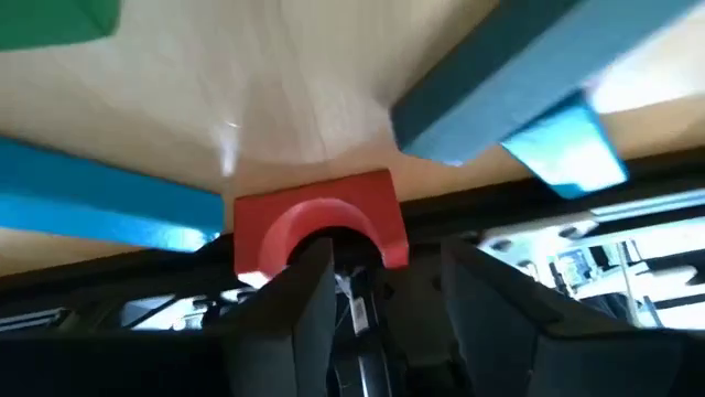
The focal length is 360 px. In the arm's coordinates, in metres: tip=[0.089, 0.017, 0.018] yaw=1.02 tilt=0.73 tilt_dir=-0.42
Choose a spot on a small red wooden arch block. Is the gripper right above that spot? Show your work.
Small red wooden arch block: at (320, 225)
Going straight down, the gripper lands at: (369, 160)
Offset right in the picture ≈ -0.020 m
Offset up in the picture ≈ -0.036 m
Picture right, in the arm's axes = (cos(yaw), sin(yaw)) = (cos(1.02), sin(1.02)) = (0.523, 0.852)
Picture up, in the arm's axes = (-sin(yaw), cos(yaw)) = (-0.852, 0.523)
Move = offset right × picture right + offset up × picture up = -0.020 × (0.523, 0.852) + (-0.036) × (-0.852, 0.523) = (0.020, -0.036) m
Goal = tip + move = (0.089, 0.017) + (0.020, -0.036) = (0.109, -0.019) m
Distance to move = √(0.020² + (-0.036)²) = 0.041 m
Lined up (within 0.02 m)? 0.041 ≥ 0.02, so no
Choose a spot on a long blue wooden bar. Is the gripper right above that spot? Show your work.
Long blue wooden bar: at (105, 204)
Going straight down, the gripper lands at: (369, 160)
Offset right in the picture ≈ -0.079 m
Offset up in the picture ≈ 0.015 m (measured parallel to the ground, though from here the point appears below the landing spot)
Picture right, in the arm's axes = (cos(yaw), sin(yaw)) = (cos(1.02), sin(1.02)) = (0.523, 0.852)
Picture up, in the arm's axes = (-sin(yaw), cos(yaw)) = (-0.852, 0.523)
Move = offset right × picture right + offset up × picture up = -0.079 × (0.523, 0.852) + 0.015 × (-0.852, 0.523) = (-0.054, -0.059) m
Goal = tip + move = (0.089, 0.017) + (-0.054, -0.059) = (0.035, -0.042) m
Distance to move = √((-0.054)² + (-0.059)²) = 0.080 m
Lined up (within 0.02 m)? 0.080 ≥ 0.02, so no
